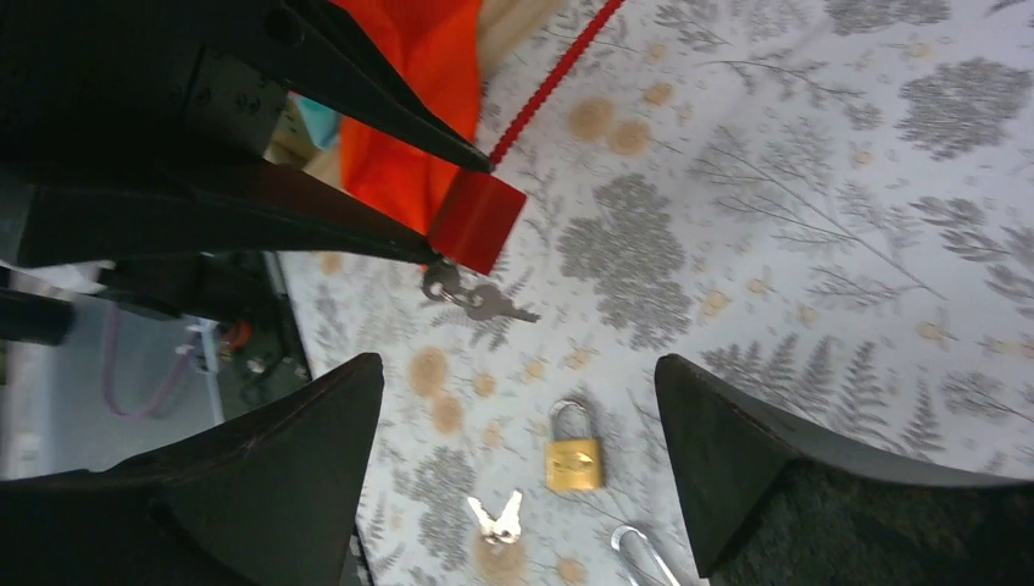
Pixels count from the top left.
<question>How long is the short brass padlock at x=572, y=454, measured along its longest visible side (cm)?</question>
<answer>About 5.7 centimeters</answer>
<question>How much is the width of the short brass padlock at x=572, y=454 (cm)?</question>
<answer>About 3.5 centimeters</answer>
<question>Depth reading at the short brass padlock at x=572, y=454 (cm)?</question>
<answer>About 33.8 centimeters</answer>
